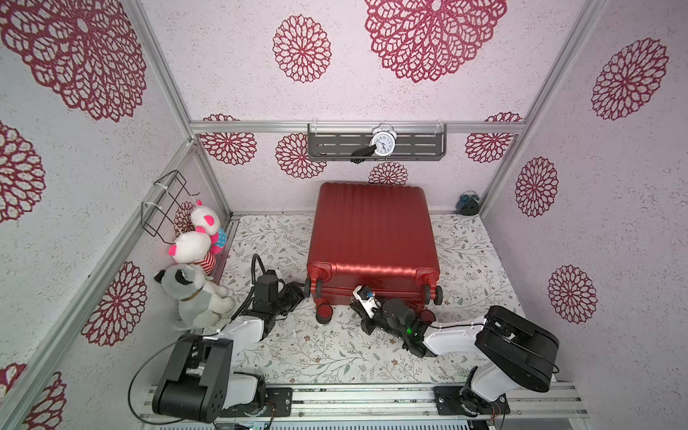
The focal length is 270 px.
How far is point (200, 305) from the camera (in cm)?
85.3
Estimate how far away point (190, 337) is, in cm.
46.9
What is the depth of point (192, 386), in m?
0.43
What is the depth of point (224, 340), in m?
0.47
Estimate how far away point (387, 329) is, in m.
0.74
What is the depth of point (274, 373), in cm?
80.5
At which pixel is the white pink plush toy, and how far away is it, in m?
(206, 220), 0.935 m
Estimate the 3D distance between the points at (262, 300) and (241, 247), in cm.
47.1
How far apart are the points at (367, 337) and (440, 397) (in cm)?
26.3
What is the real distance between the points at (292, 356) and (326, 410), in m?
0.18
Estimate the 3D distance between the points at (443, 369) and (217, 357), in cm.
66.4
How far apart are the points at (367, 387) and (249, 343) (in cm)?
39.4
